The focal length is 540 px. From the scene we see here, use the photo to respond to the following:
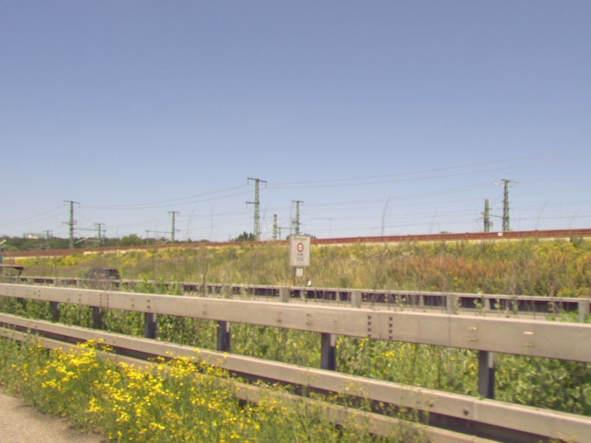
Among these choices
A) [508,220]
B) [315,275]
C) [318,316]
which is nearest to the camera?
[318,316]

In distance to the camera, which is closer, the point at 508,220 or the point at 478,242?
the point at 478,242

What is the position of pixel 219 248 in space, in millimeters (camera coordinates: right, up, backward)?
(-7910, -2805, -58265)

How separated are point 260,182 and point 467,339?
63.3m

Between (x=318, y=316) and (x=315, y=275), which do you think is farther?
(x=315, y=275)

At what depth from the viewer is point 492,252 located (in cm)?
3286

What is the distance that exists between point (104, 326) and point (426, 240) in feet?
106

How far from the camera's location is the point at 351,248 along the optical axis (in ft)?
139

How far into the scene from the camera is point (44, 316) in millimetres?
7332

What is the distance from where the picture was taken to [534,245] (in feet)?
105

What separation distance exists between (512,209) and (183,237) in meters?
78.7

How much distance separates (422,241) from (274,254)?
1495 centimetres

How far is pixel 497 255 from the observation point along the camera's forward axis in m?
31.8

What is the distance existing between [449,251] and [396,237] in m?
6.84

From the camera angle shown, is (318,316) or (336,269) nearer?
(318,316)

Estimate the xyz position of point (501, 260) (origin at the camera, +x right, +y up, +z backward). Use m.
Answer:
(12.43, -2.29, -31.40)

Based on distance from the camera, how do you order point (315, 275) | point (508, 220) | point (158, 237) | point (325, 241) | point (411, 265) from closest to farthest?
point (158, 237), point (411, 265), point (315, 275), point (325, 241), point (508, 220)

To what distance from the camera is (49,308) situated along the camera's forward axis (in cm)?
789

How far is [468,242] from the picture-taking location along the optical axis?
120 ft

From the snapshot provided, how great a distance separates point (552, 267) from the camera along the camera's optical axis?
25.3 m

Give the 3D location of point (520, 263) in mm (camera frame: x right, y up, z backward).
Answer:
(11928, -2169, -27488)

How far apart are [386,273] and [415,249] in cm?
607

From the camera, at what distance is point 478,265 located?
1132 inches
